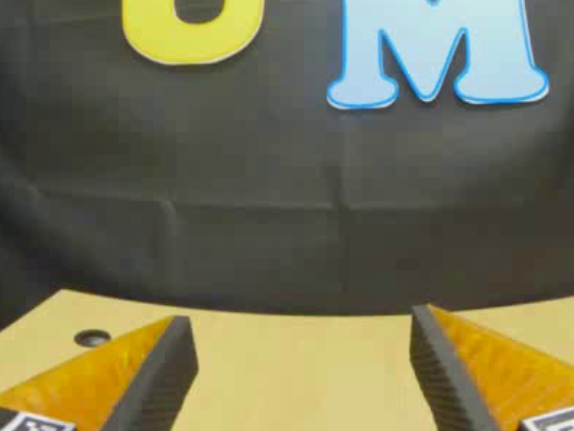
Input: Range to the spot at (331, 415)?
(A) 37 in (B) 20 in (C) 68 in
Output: B
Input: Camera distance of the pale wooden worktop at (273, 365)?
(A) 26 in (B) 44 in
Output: A
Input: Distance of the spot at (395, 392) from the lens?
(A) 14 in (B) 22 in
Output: B
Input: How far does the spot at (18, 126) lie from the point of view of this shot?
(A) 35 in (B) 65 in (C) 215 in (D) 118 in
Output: A
